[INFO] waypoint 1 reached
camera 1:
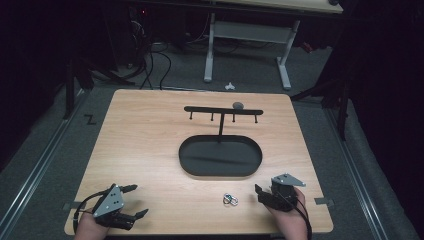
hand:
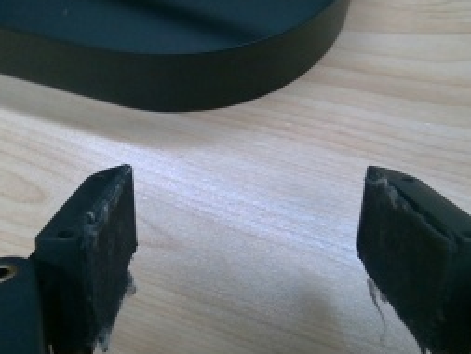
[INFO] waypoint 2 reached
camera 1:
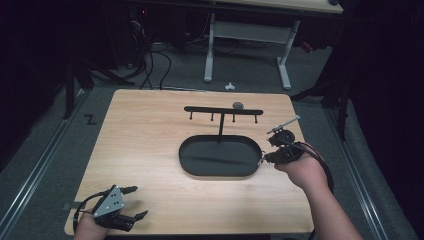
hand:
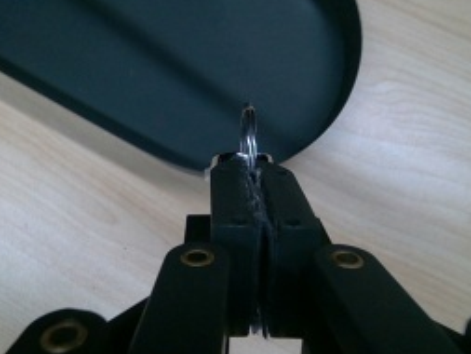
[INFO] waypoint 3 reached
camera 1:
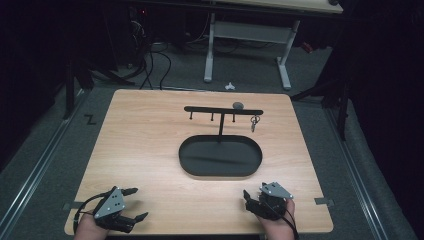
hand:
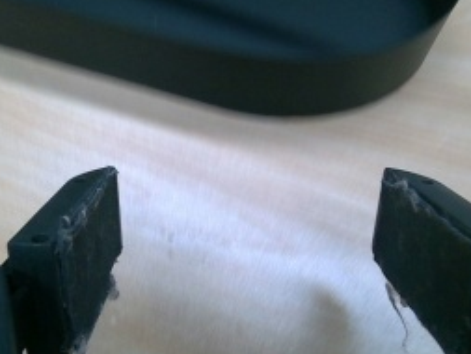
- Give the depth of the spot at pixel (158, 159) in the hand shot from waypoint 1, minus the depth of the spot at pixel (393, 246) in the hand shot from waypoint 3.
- 55mm
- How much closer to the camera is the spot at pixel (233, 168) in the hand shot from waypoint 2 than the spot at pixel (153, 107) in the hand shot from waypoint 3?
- 37mm
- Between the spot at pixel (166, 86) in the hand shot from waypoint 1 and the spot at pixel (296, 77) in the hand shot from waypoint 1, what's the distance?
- approx. 53mm
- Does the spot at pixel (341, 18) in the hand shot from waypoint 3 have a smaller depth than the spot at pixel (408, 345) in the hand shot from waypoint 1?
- no
